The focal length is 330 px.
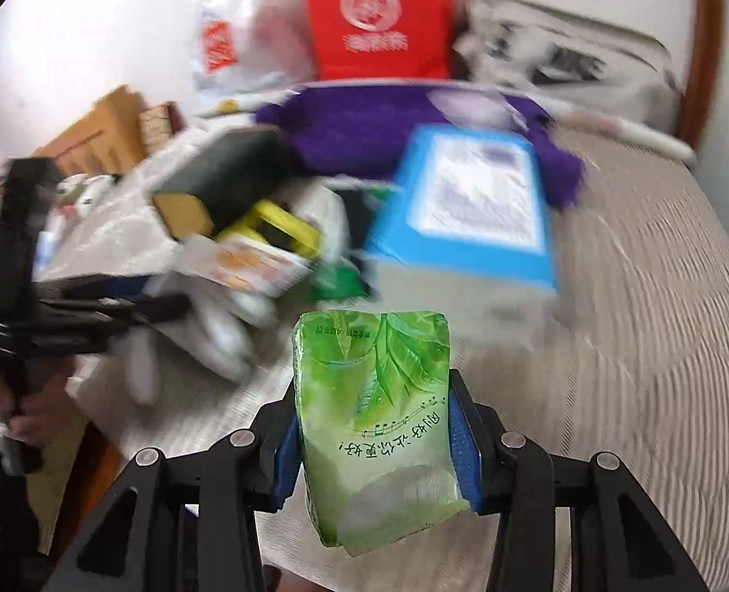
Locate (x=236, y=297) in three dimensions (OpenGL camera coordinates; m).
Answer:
(-0.072, -0.001, -0.175)

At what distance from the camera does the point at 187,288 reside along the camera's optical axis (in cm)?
18.3

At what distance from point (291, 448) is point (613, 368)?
184 millimetres

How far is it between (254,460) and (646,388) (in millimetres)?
212

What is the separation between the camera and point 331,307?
20.9 cm

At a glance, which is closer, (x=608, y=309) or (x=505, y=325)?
(x=505, y=325)

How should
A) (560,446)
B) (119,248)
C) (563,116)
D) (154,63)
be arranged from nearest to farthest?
(560,446), (119,248), (563,116), (154,63)

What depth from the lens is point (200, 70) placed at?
47.0 centimetres

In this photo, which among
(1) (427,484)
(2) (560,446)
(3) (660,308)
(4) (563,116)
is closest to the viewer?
(1) (427,484)

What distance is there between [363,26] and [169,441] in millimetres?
578

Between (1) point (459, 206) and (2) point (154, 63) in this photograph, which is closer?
(1) point (459, 206)

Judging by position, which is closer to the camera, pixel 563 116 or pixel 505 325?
pixel 505 325

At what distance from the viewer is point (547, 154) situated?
0.724 ft

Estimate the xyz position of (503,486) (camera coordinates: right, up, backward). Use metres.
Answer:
(0.033, -0.046, -0.064)

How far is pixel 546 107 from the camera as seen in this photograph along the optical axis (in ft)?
1.124

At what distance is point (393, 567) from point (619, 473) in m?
0.113

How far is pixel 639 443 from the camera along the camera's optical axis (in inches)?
4.83

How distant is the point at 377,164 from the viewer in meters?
0.280

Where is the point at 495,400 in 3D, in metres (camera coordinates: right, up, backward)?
(0.069, -0.055, -0.158)

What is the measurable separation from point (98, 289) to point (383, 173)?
0.868 ft

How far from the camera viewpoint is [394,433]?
3.63 inches

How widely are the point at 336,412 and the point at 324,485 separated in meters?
0.024

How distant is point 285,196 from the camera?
0.301m
